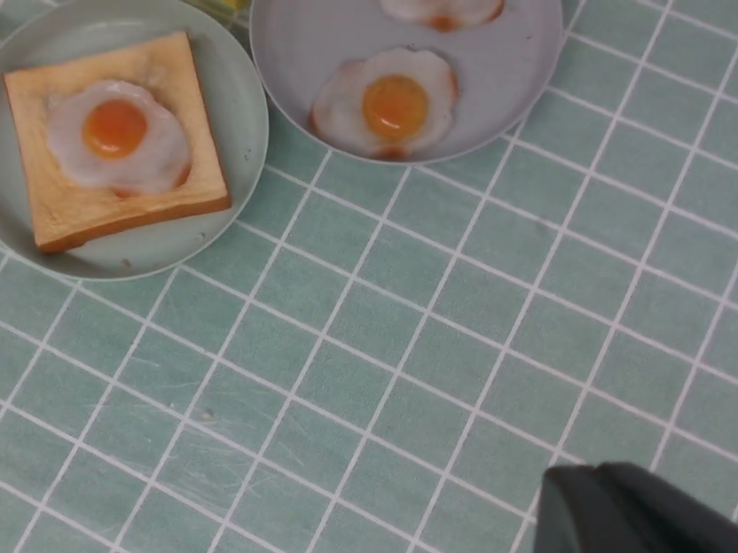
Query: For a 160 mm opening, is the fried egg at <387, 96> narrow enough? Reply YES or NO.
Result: YES
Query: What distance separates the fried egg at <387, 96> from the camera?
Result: From where the picture was taken, the fried egg at <387, 96> is about 49.3 cm away.
